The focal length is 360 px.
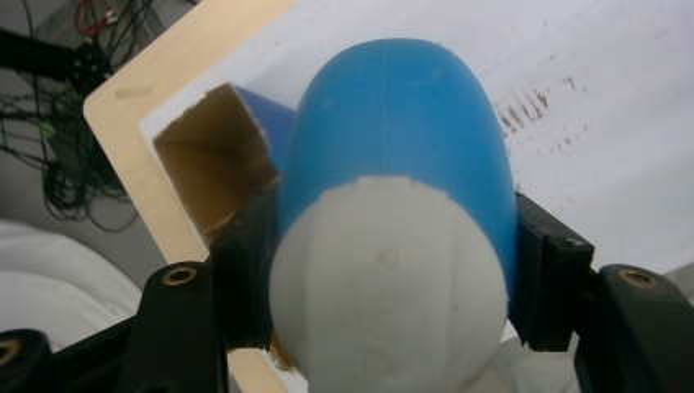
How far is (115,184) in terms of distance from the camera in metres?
1.290

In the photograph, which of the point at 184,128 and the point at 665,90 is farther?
the point at 665,90

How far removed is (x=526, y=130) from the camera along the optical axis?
40.9 centimetres

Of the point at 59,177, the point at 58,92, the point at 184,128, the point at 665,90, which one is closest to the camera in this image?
the point at 184,128

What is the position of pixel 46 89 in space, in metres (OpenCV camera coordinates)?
(-1.088, -0.390, 1.275)

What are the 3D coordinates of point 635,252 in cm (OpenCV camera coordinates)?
(32.7, 6.4, 40.0)

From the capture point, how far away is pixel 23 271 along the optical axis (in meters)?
1.299

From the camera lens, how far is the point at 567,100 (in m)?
0.397

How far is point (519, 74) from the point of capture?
40.4cm

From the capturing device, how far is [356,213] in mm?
64

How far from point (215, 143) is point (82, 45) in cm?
122.9

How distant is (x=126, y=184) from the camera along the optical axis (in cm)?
55.6

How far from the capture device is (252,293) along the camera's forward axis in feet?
0.246

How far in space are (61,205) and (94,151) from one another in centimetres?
33.6

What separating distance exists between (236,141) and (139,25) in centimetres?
108.0

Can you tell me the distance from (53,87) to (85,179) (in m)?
0.341

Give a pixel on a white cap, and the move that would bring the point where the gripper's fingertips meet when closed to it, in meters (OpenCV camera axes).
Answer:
[393,238], offset (-0.002, 0.000, -0.052)

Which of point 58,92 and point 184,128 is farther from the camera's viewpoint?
point 58,92
